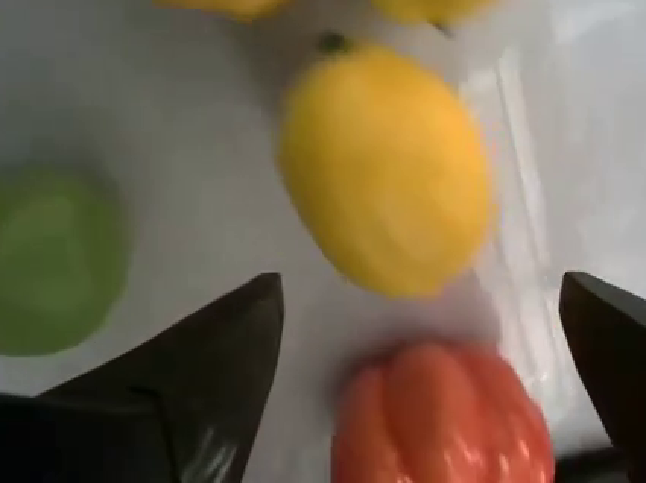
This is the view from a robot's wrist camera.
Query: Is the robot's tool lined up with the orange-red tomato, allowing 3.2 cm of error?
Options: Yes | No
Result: No
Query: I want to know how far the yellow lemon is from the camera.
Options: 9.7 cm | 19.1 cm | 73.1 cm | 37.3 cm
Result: 9.7 cm
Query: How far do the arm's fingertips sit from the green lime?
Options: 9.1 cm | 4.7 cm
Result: 9.1 cm
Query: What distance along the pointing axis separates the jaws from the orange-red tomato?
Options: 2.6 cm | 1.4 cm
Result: 1.4 cm
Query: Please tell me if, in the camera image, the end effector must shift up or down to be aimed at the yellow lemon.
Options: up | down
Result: up
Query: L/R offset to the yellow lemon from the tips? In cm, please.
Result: 0.8 cm to the left
